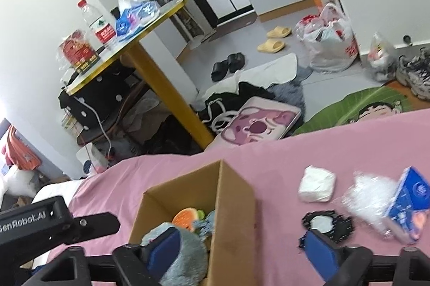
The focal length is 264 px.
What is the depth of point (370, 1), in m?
0.926
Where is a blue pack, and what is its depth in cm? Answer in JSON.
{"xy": [410, 208], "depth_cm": 23.4}
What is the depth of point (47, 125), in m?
1.221
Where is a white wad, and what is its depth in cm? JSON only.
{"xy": [317, 184], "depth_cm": 32.7}
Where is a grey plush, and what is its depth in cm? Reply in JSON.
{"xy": [185, 272], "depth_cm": 30.8}
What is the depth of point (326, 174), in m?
0.328
